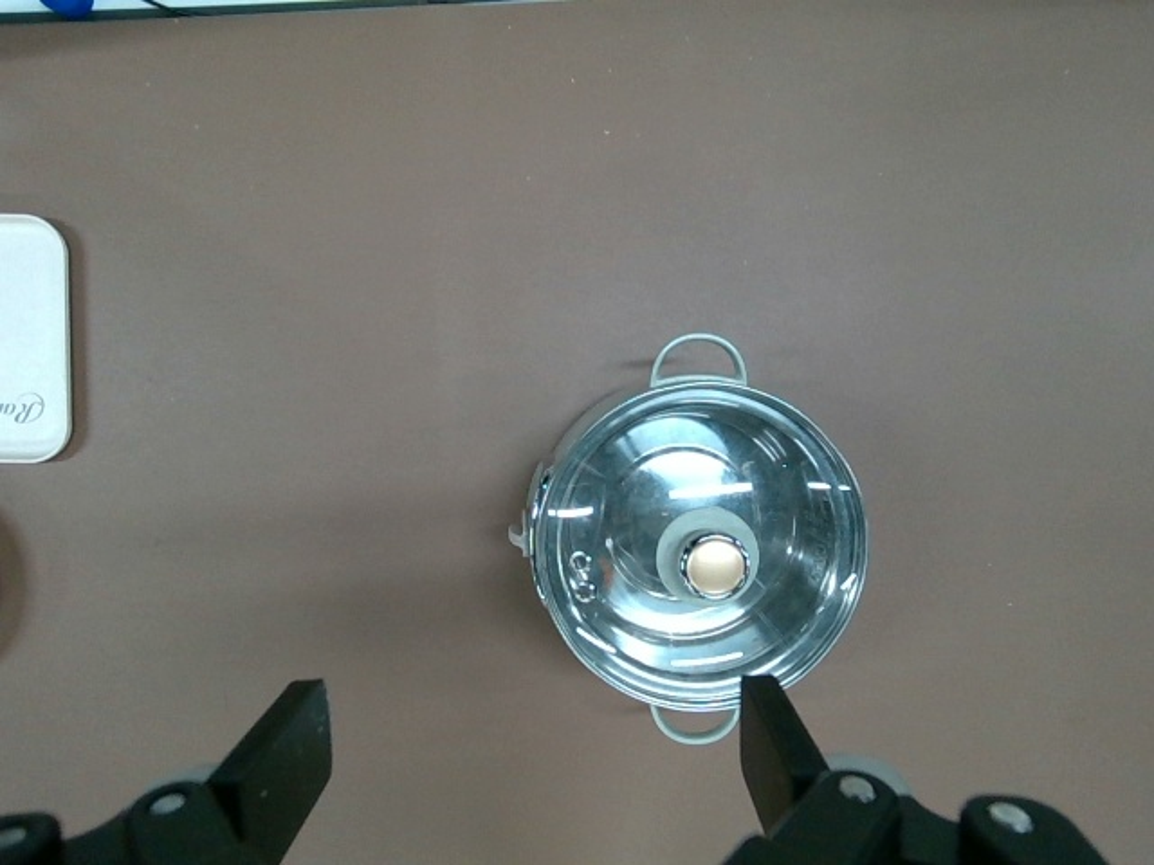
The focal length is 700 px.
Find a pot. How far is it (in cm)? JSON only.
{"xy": [691, 532], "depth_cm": 46.8}
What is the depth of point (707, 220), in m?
0.63
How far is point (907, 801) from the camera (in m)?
0.10
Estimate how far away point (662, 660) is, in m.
0.54
